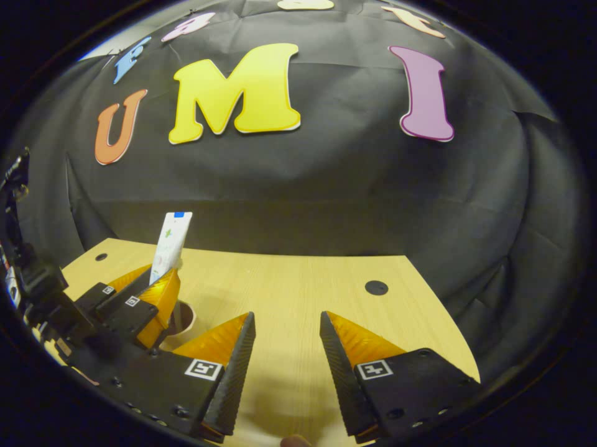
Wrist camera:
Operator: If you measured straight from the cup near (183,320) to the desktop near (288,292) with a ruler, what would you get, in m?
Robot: 0.21 metres
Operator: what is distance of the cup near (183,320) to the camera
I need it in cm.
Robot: 22 centimetres
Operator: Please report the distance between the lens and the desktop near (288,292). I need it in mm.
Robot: 375 millimetres
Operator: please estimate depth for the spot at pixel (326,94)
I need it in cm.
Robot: 35 centimetres
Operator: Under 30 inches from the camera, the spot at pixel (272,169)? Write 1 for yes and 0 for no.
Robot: 1
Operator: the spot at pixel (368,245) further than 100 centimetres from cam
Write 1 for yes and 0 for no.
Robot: 0
